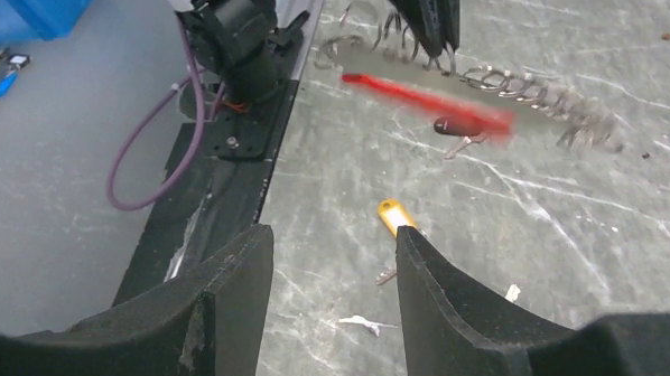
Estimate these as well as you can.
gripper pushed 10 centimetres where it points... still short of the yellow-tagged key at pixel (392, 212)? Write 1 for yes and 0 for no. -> 1
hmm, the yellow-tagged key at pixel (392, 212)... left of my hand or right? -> Right.
